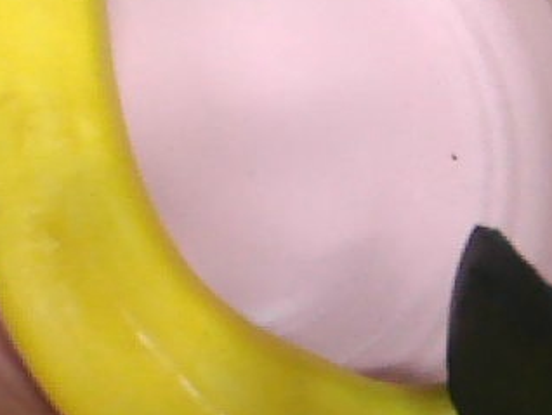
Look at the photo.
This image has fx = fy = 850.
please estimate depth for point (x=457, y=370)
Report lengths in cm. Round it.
Around 11 centimetres.
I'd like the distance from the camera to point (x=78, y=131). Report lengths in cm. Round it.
The camera is 18 centimetres from point (x=78, y=131).
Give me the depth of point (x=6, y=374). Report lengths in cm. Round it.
19 centimetres from the camera.
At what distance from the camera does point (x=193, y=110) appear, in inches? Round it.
9 inches from the camera.
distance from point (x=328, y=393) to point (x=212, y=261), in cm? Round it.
Somewhere around 5 centimetres.
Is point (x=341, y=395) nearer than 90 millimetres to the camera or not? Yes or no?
No
